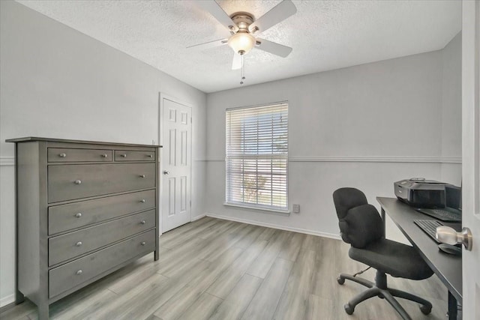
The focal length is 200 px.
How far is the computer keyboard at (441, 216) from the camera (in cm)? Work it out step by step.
Edges: (420, 212), (460, 212)
Real size: about 29.0 cm
Size in the image = 460 - 420 = 40 px
Distance = focal length * real size / size in the image = 200 * 29.0 / 40 = 145.0 cm
